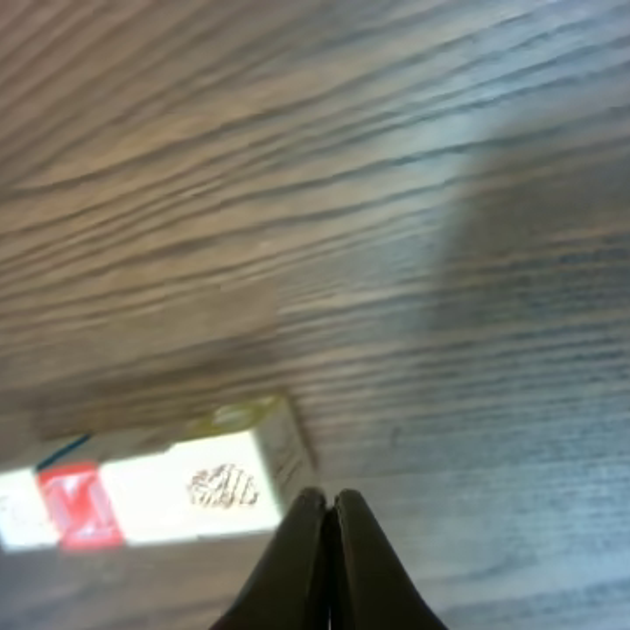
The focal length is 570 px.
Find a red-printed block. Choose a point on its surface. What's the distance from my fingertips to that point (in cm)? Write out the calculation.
Where the fingertips would meet: pixel (326, 521), depth: about 9.5 cm
Red-printed block: pixel (74, 492), depth: about 19.0 cm
Ahead = object depth - fingertip depth = 19.0 - 9.5 = 9.5 cm
Right of the fingertips: about -8.5 cm
Down from the fingertips: about 2.6 cm
Total distance = sqrt(ahead^2 + right^2 + down^2) = sqrt(9.5^2 + (-8.5)^2 + 2.6^2) = 13.0 cm
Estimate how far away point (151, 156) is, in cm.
18.2
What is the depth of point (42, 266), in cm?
20.9
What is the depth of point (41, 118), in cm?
19.3
